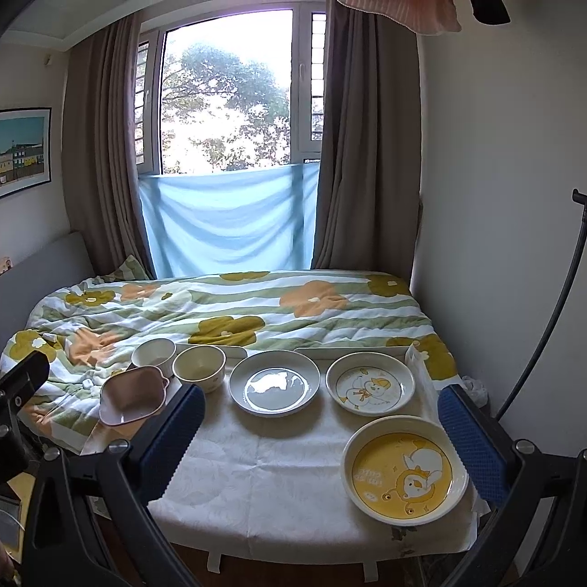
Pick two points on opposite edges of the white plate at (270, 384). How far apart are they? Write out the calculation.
Physical size ≈ 17.6 cm
Edge pixels: (229, 387), (320, 379)
Apparent size = √((320 - 229)² + (387 - 379)²) = 91 px
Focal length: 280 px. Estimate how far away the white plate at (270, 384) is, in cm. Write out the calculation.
Distance = focal length × physical size / apparent size = 280 × 17.6 / 91 = 54.2 cm
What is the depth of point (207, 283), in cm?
124.1
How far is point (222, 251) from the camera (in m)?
1.559
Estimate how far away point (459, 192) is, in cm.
90.4
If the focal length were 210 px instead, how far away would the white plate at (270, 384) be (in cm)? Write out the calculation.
Distance = focal length × physical size / apparent size = 210 × 17.6 / 91 = 40.6 cm
